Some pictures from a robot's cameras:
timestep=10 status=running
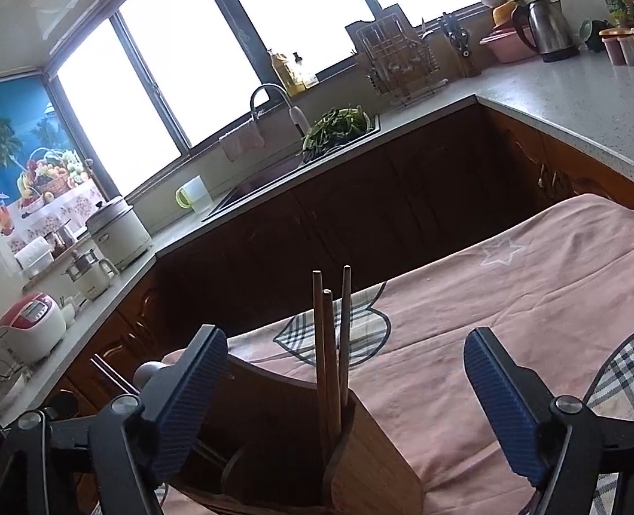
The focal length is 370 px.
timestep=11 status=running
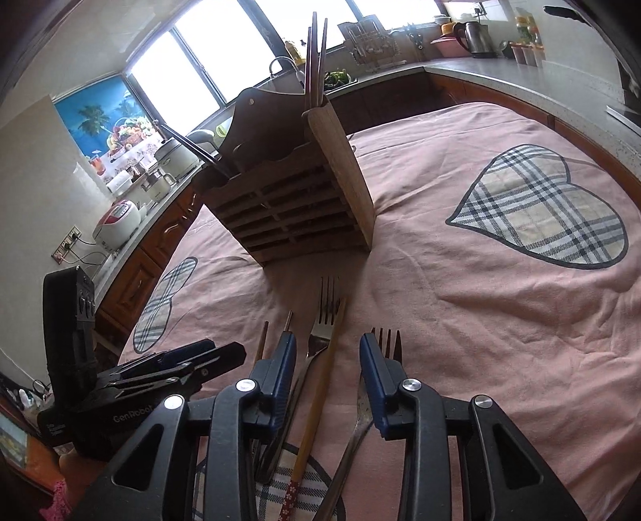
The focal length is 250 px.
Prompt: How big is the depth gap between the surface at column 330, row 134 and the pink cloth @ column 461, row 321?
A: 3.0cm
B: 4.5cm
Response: A

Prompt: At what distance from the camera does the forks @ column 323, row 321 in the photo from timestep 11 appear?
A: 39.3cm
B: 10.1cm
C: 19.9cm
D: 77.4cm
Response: C

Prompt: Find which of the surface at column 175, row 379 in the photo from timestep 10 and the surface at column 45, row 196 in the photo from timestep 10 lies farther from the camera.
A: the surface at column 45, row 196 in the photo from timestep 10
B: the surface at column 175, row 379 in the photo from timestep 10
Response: A

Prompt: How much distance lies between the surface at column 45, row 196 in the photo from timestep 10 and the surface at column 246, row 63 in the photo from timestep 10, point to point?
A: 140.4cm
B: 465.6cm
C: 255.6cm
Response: A

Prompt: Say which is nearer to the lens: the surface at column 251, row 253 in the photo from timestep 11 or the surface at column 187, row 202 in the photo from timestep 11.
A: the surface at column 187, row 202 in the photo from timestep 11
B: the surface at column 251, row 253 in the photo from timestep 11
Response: B

